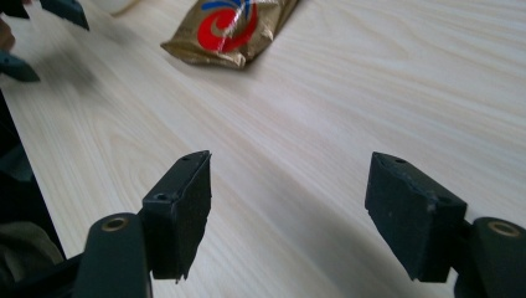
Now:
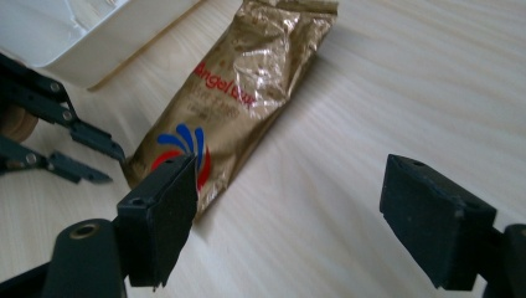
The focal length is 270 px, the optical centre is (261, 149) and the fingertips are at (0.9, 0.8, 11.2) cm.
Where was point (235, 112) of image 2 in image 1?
out of view
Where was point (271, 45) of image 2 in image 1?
out of view
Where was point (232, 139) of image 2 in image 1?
out of view
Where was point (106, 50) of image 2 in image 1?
out of view
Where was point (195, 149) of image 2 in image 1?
[242, 2]
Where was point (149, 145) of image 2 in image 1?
[193, 13]
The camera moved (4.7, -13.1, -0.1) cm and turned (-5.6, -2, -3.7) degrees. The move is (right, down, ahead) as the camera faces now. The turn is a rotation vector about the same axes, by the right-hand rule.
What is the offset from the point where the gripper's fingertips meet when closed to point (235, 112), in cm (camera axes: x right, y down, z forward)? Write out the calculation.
Match in image 1: out of view, so can't triangulate
Depth by eye ≈ 19.5 cm
Right of the camera = (x - centre x) · depth / focal length = (235 - 261) · 19.5 / 270 = -1.9 cm
Down from the camera = (y - centre y) · depth / focal length = (112 - 149) · 19.5 / 270 = -2.7 cm
Offset = (right, down, depth) - fingertips = (-1.9, -2.7, 19.5) - (0.9, 0.8, 11.2) = (-2.8, -3.5, 8.3) cm
Would closing now pinch that exact spot? no
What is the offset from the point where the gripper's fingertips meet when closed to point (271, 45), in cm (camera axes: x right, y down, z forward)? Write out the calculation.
Match in image 1: out of view, so can't triangulate
Depth by eye ≈ 20.3 cm
Right of the camera = (x - centre x) · depth / focal length = (271 - 261) · 20.3 / 270 = 0.8 cm
Down from the camera = (y - centre y) · depth / focal length = (45 - 149) · 20.3 / 270 = -7.8 cm
Offset = (right, down, depth) - fingertips = (0.8, -7.8, 20.3) - (0.9, 0.8, 11.2) = (-0.1, -8.6, 9.1) cm
Would closing now pinch that exact spot? no
